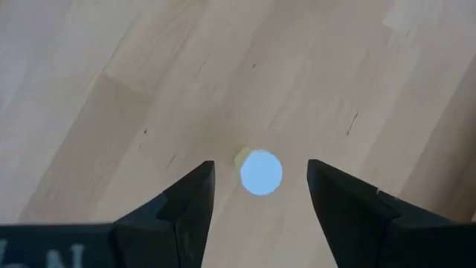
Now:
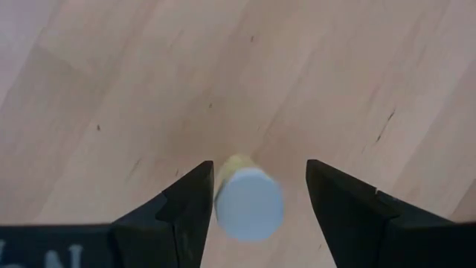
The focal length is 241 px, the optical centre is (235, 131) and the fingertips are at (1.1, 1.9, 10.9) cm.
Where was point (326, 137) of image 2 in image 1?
[311, 133]
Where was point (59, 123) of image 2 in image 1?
[116, 130]
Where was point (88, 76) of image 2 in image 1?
[139, 94]
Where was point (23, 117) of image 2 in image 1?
[91, 126]
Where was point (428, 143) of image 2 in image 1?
[383, 135]
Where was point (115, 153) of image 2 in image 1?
[157, 151]
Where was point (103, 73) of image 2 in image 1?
[150, 92]
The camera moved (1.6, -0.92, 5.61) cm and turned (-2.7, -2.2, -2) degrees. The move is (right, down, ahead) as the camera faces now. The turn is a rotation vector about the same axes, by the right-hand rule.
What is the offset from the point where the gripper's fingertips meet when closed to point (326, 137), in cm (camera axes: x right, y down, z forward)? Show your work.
In image 1: (311, 133)
Lens distortion: small, but the point shifts too little to triangulate reliably
Depth by eye ≈ 15.4 cm
Right of the camera = (x - centre x) * depth / focal length = (326 - 235) * 15.4 / 241 = 5.8 cm
Down from the camera = (y - centre y) * depth / focal length = (137 - 131) * 15.4 / 241 = 0.4 cm
Offset = (right, down, depth) - fingertips = (5.8, 0.4, 15.4) - (1.1, 1.9, 10.9) = (4.7, -1.5, 4.5) cm
Between the fingers? no
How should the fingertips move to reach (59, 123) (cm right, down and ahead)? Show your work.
In image 1: (116, 130)
Lens distortion: small
With the camera's turn undone = (116, 130) rotated by (2.7, 2.2, 2) degrees = (127, 115)
Parallax in x = 127 - 59 = 68 px
Pixels from centre = 127 - 235 = -108 px
Depth = (focal length * move right - pixels from centre * move ahead) / parallax = (241 * 1.6 - (-108) * 5.61) / 68 = (385.6 - (-605.88)) / 68 = 991.48 / 68 = 14.6 cm
Right of the camera = (x - centre x) * depth / focal length = (59 - 235) * 14.6 / 241 = -10.7 cm
Down from the camera = (y - centre y) * depth / focal length = (123 - 131) * 14.6 / 241 = -0.5 cm
Offset = (right, down, depth) - fingertips = (-10.7, -0.5, 14.6) - (1.1, 1.9, 10.9) = (-11.8, -2.4, 3.7) cm
Between the fingers? no
